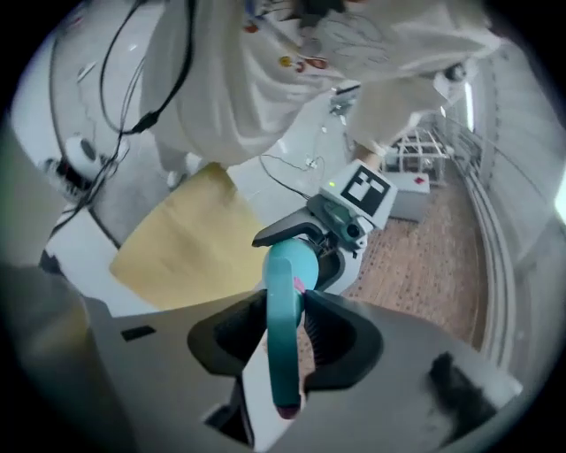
how far away is the spot at pixel column 189, row 285 from the spot at pixel column 263, row 351
A: 37.3 cm
B: 75.4 cm
C: 152.6 cm
D: 18.4 cm
C
how far away is the spot at pixel column 265, row 192 from the spot at pixel column 286, row 197
A: 34.0 cm
B: 59.7 cm
A
how far away is the spot at pixel column 250, row 221 from the spot at pixel column 202, row 283
A: 68.0 cm
B: 37.3 cm
C: 11.2 cm
D: 20.4 cm
B
Which is closest to the camera between the spot at pixel column 202, row 283 and the spot at pixel column 265, row 192?
A: the spot at pixel column 202, row 283
B: the spot at pixel column 265, row 192
A
does the spot at pixel column 263, row 351 exceed 60 cm in distance from the camera
A: Yes
B: No
A
Depth to the spot at pixel column 197, row 257, please.
A: 24.5 cm
B: 12.0 cm
C: 50.2 cm
C
distance camera the spot at pixel column 250, row 221
A: 149.8 cm
B: 98.5 cm
C: 42.5 cm
D: 64.7 cm
D
